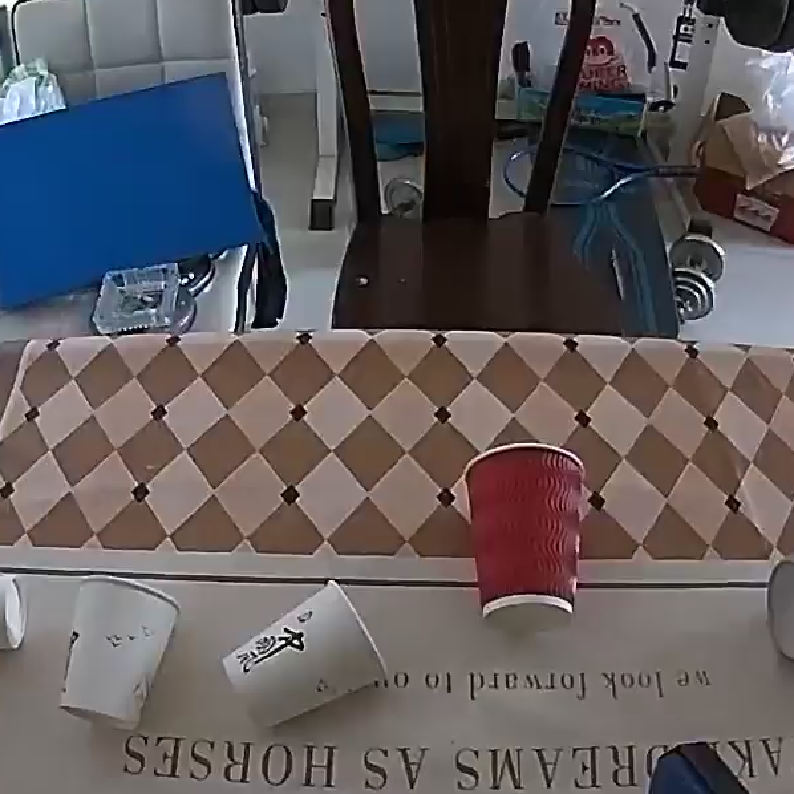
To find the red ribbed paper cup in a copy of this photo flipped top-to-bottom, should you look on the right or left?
right

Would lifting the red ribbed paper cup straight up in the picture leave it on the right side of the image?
yes

